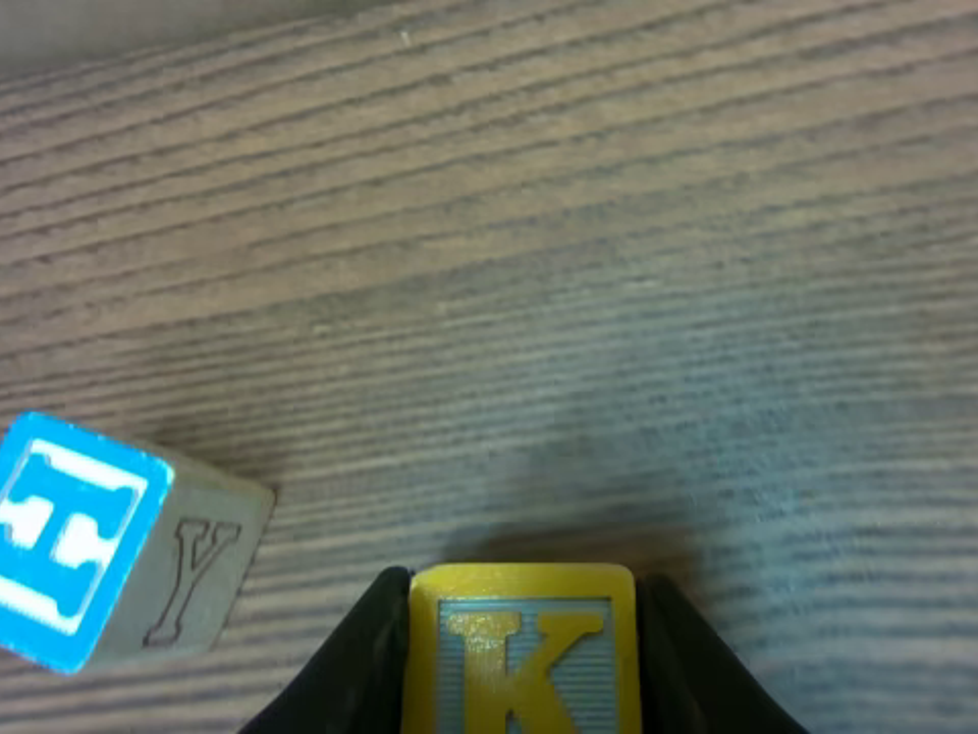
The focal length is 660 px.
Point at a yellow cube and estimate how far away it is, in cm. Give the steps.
Pixel: (520, 624)
Edge pixels: (410, 648), (636, 648)
Apparent span = 636 - 410 = 226 px
Physical span ≈ 2.7 cm
Depth = focal length · physical span / apparent span = 660 · 2.7 / 226 = 7.9 cm
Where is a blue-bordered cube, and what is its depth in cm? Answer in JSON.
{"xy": [90, 569], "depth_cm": 9.3}
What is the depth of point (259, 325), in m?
0.137
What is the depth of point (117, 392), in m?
0.136
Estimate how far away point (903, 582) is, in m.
0.108
